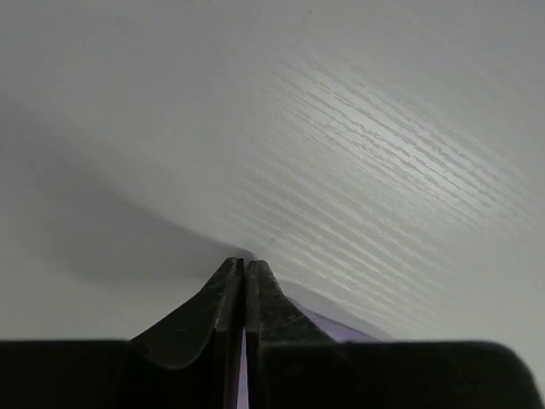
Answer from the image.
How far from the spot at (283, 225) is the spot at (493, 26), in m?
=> 0.089 m.
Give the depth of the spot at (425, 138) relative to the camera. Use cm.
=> 14.0 cm.
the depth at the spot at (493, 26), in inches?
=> 5.4 in.
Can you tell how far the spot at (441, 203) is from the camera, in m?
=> 0.146 m.
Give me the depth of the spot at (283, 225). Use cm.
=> 13.9 cm.
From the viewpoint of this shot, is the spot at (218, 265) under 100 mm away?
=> No.
